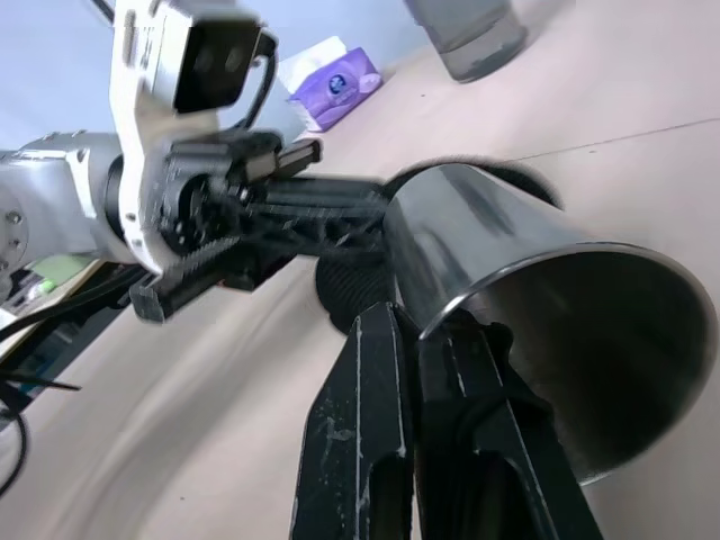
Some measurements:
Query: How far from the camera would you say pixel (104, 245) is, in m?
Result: ~0.207 m
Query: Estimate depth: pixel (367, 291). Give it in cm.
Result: ~16.9 cm
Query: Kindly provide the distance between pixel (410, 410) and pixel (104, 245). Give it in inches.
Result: ~7.7 in
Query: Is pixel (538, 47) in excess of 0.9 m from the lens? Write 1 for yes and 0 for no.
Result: 0
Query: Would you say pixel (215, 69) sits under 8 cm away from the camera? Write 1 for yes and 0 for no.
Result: 0
